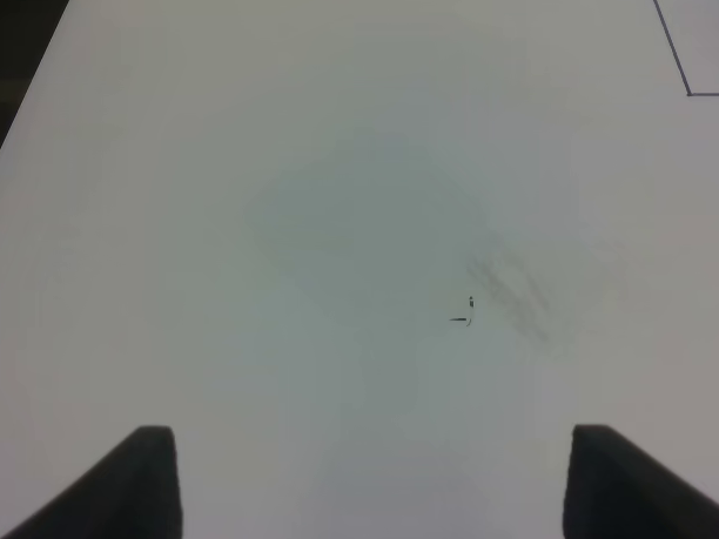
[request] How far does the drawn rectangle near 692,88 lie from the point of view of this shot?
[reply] ~517 mm.
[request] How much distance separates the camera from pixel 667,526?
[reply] ~88 mm.
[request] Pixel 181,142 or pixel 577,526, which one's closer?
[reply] Pixel 577,526.
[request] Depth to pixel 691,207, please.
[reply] ~449 mm.
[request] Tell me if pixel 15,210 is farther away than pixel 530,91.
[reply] Nope.
